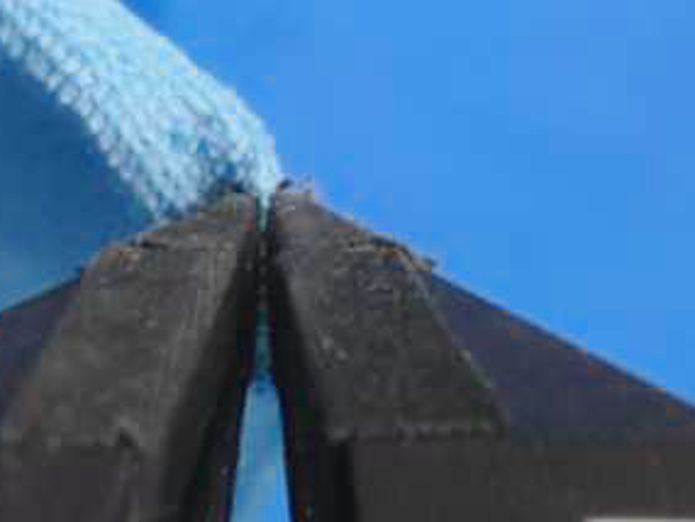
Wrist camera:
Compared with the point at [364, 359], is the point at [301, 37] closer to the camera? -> No.
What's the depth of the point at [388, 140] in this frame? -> The camera is 34.1 cm from the point at [388, 140].
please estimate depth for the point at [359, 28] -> Estimated at 34.6 cm.
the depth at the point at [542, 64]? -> Depth: 35.5 cm.
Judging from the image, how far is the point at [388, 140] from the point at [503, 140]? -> About 2.7 cm.
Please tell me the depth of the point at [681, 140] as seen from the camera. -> The point at [681, 140] sits about 35.6 cm away.
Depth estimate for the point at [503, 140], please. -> I'd say 34.7 cm.
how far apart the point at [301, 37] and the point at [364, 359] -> Roughly 25.1 cm.
